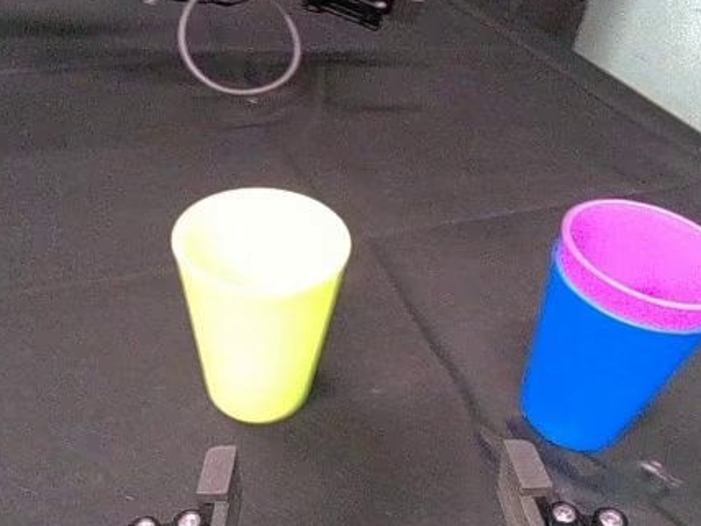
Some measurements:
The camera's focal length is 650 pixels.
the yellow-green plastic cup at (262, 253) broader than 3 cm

Yes.

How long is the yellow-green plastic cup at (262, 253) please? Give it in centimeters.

9.2 cm.

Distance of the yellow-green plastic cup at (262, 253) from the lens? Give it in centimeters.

26.6 cm.

